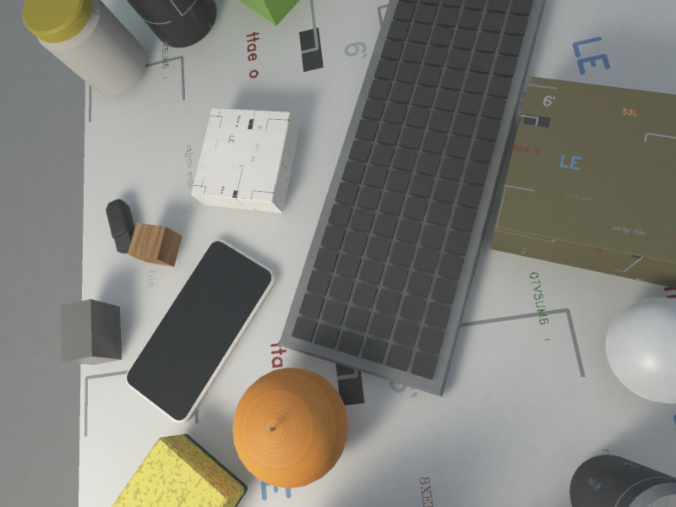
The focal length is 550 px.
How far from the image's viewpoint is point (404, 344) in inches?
15.91

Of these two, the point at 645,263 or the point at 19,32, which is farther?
the point at 19,32

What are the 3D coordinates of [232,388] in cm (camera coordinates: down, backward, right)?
(10.8, -43.8, -8.5)

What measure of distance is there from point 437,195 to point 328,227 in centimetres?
8.9

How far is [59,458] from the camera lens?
4.169ft

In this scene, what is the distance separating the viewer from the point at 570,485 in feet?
1.196

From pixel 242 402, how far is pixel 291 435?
46 mm

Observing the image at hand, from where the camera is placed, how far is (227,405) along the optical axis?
43.6 cm

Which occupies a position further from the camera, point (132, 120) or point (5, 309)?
point (5, 309)

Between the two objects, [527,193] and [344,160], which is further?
[344,160]

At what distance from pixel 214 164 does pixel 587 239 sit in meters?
0.295

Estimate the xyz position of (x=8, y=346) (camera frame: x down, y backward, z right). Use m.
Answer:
(0.233, -1.376, -0.832)

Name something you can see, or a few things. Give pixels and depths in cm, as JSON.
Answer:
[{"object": "jar", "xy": [88, 41], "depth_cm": 46.4}, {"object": "phone", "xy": [200, 330], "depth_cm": 44.8}, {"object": "block", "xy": [90, 332], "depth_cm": 43.4}, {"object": "plug", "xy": [120, 224], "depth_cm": 48.1}]

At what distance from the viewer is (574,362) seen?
1.277 ft

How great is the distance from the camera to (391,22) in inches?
18.55

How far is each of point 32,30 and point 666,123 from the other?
487 millimetres

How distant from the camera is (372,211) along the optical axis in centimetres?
43.5

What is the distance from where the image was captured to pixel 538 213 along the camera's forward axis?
1.186 feet
